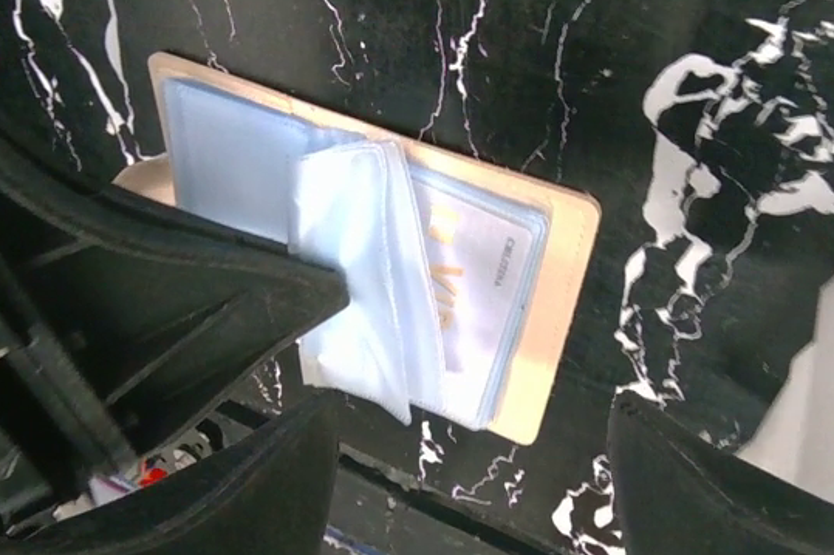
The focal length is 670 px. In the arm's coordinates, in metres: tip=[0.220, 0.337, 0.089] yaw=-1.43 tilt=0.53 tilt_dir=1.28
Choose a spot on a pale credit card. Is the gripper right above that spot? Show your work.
Pale credit card: pixel (491, 289)
Spot straight below the gripper: (576, 258)
Gap right in the picture ~ -0.026 m
Gap up in the picture ~ -0.020 m
Picture right, in the arm's axes = (cos(yaw), sin(yaw)) = (cos(-1.43), sin(-1.43)) = (0.140, -0.990)
Picture up, in the arm's axes = (-sin(yaw), cos(yaw)) = (0.990, 0.140)
Move = gap right * picture right + gap up * picture up = -0.026 * (0.140, -0.990) + (-0.020) * (0.990, 0.140) = (-0.023, 0.023) m
New position = tip + move = (0.220, 0.337) + (-0.023, 0.023) = (0.197, 0.360) m
Length of the move = sqrt((-0.023)**2 + 0.023**2) = 0.033 m
Lined up (within 0.02 m)? 0.033 >= 0.02, so no
